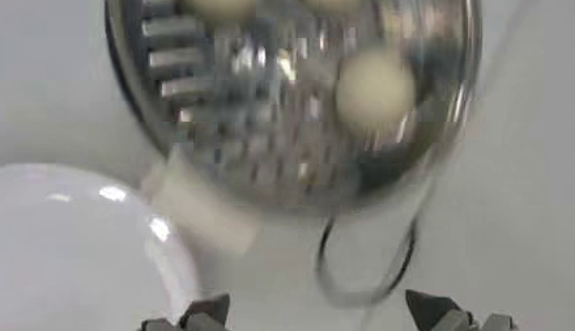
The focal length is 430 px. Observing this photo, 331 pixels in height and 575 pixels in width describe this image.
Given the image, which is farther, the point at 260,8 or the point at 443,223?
the point at 443,223

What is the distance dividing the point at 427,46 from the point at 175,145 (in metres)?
0.252

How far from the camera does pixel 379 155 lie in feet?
1.274

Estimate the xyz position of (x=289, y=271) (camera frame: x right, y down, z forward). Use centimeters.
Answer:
(0.3, 13.5, 54.2)

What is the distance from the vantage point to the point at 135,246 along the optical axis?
467 millimetres

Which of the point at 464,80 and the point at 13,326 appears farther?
the point at 13,326

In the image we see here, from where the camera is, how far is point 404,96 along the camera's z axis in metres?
0.362

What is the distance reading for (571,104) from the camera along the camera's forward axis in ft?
1.670

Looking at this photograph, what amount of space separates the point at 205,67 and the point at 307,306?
34.1 cm

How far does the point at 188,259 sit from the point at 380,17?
314mm

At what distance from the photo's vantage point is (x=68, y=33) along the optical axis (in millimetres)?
454

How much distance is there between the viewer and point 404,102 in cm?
36.3

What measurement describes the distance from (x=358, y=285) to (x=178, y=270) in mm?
247

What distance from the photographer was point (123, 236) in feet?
1.519

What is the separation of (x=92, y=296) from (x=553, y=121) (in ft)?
1.877

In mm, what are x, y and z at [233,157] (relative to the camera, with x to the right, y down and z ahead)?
(-45, -6, 365)

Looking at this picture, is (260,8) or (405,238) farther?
(405,238)

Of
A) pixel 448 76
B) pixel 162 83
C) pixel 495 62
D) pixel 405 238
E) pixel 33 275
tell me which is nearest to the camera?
pixel 162 83

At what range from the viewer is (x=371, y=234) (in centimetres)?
58.4

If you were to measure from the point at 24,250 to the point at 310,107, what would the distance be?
1.049ft

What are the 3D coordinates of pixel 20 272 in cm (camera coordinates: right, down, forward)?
(-27.0, 10.8, 43.2)

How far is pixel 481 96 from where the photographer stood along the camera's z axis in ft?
2.145

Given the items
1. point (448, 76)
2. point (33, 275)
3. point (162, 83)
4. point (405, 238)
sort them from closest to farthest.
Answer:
point (162, 83) → point (448, 76) → point (33, 275) → point (405, 238)
